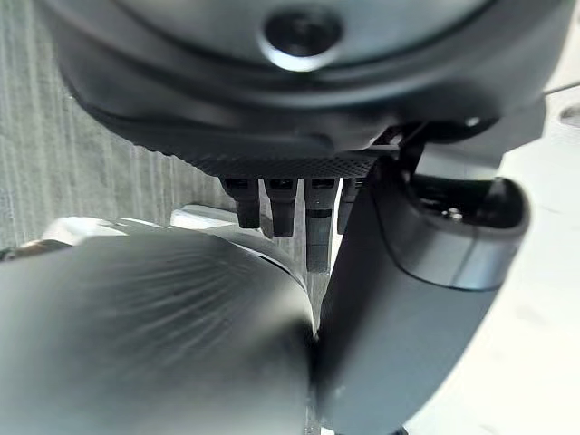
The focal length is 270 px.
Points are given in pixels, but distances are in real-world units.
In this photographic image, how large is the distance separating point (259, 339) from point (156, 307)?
2.8 centimetres

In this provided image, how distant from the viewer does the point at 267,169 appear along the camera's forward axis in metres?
0.090

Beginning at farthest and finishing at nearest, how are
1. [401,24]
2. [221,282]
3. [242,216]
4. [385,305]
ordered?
[242,216], [221,282], [385,305], [401,24]

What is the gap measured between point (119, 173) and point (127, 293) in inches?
24.68

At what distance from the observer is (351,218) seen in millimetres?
70

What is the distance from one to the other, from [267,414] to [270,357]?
0.013 meters

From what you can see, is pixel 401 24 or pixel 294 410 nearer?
pixel 401 24

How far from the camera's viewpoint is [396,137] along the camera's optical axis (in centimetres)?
6.7

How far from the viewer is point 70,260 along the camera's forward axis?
6.6cm

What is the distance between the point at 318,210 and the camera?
14.3cm

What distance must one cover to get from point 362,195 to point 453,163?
20 millimetres

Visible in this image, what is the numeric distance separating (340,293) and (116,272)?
57 mm

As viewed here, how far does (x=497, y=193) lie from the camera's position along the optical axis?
0.059 metres

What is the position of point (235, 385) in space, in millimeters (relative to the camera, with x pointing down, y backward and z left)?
(36, -63, 16)

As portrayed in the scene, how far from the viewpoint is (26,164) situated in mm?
544

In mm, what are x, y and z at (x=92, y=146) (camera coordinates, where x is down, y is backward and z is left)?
(-167, -554, 426)

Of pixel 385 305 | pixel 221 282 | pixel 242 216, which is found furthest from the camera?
pixel 242 216

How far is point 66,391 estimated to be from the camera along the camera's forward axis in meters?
0.045

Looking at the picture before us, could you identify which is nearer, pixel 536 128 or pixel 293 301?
pixel 536 128

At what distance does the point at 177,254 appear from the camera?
0.084 m

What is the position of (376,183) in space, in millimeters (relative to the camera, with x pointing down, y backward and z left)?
(-10, -62, -17)

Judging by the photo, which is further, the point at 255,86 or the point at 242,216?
the point at 242,216

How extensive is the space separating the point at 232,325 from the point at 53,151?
0.702 meters
